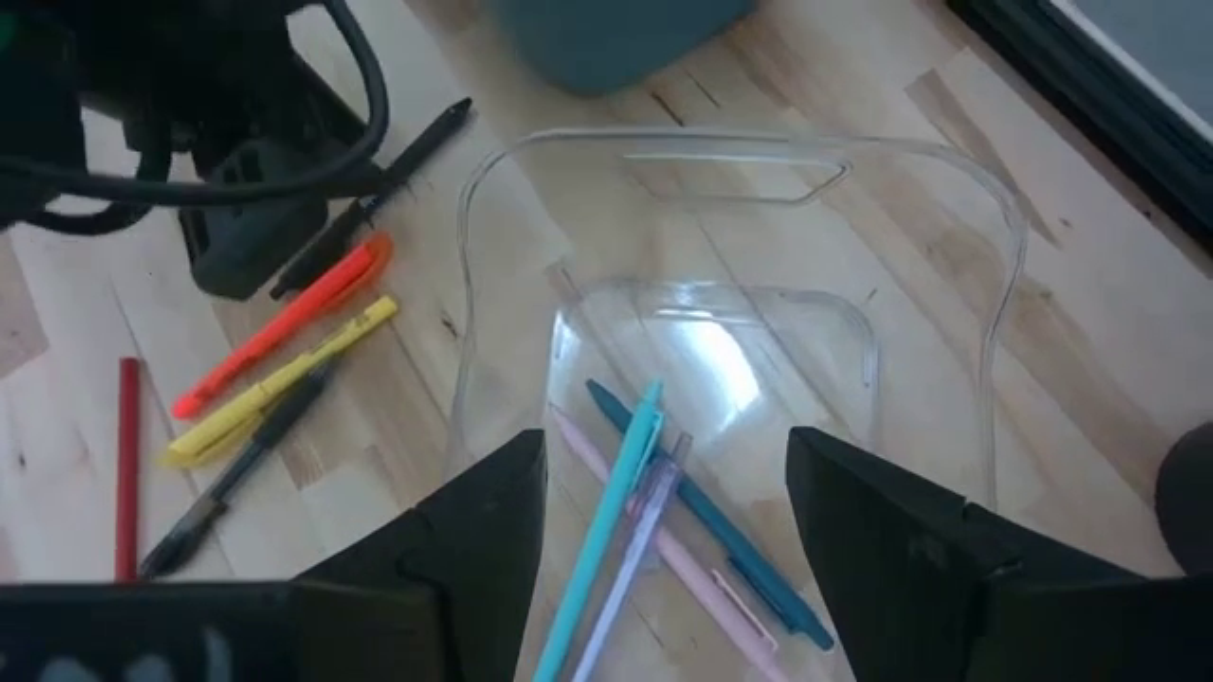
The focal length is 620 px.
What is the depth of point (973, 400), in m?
0.265
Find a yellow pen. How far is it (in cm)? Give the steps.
Pixel: (199, 438)
Endpoints: (171, 464), (394, 301)
Size in pixels = √((394 − 171)² + (464 − 301)²) = 276 px
True size ≈ 13.4 cm
Depth = focal length × true size / size in pixels = 620 × 13.4 / 276 = 30.1 cm
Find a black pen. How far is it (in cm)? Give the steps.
Pixel: (309, 268)
Endpoints: (276, 298), (471, 107)
Size in pixels = √((471 − 276)² + (298 − 107)²) = 273 px
True size ≈ 14.2 cm
Depth = focal length × true size / size in pixels = 620 × 14.2 / 273 = 32.2 cm
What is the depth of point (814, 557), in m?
0.095
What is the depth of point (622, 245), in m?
0.301
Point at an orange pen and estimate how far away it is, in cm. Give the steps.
Pixel: (355, 271)
Endpoints: (179, 417), (390, 241)
Size in pixels = √((390 − 179)² + (417 − 241)²) = 275 px
True size ≈ 13.5 cm
Depth = focal length × true size / size in pixels = 620 × 13.5 / 275 = 30.4 cm
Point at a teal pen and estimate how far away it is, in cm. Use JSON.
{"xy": [641, 434], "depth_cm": 25.3}
